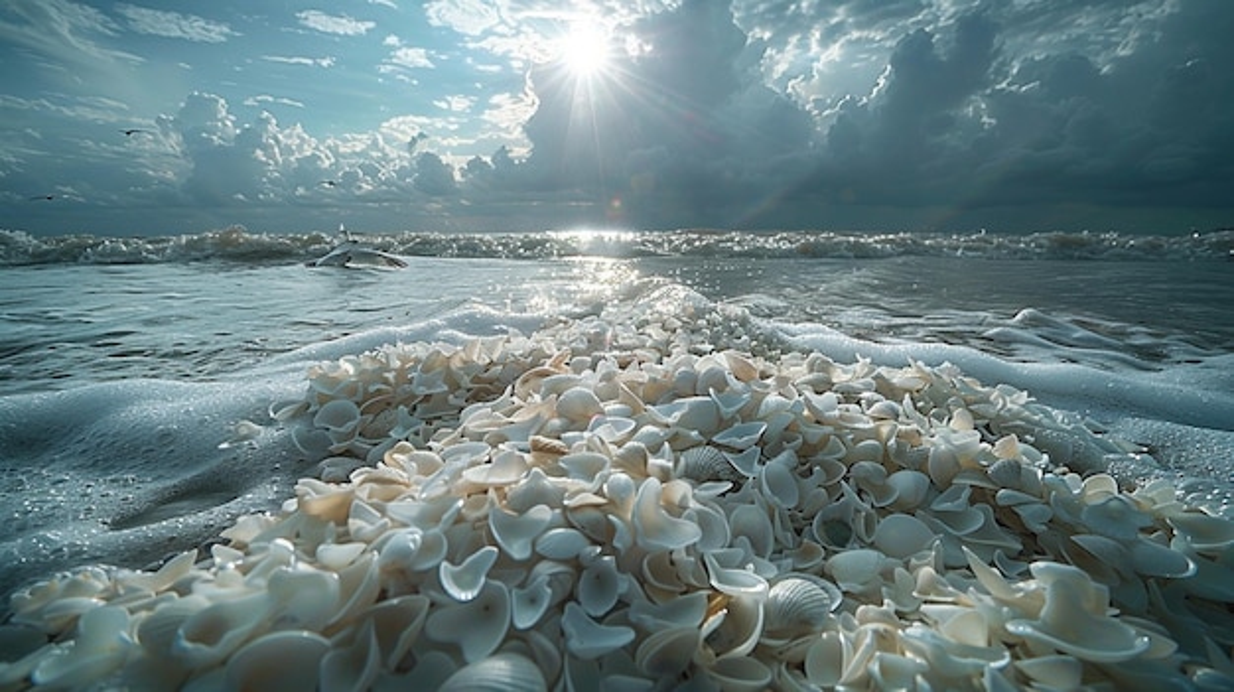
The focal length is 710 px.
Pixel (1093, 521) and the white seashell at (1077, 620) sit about 4.3 inches from each other.
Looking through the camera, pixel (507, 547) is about 12.2 inches away.
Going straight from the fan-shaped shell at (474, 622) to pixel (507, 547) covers 1.3 inches.
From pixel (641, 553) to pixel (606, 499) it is 1.2 inches.
